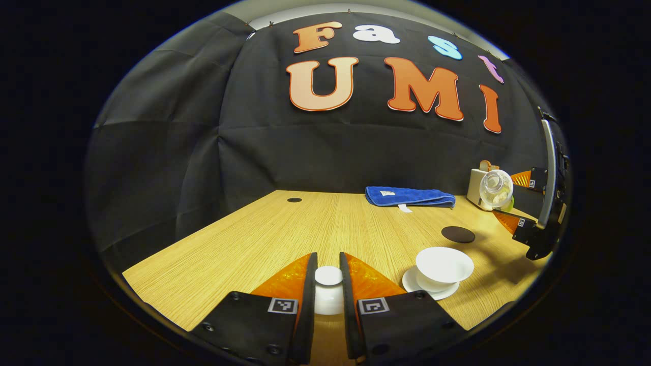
Q1. So how far away from us is point (246, 201) in this picture?
A1. 702 millimeters

Q2. Distance of point (406, 83) from the lens?
A2. 472 millimeters

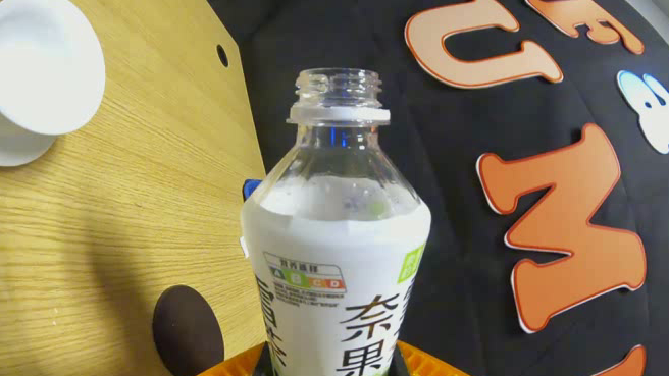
Q3. So how far away from us is point (581, 348) in this picture?
A3. 422 millimeters

Q4. Distance of point (249, 9) from the lens?
A4. 733 millimeters

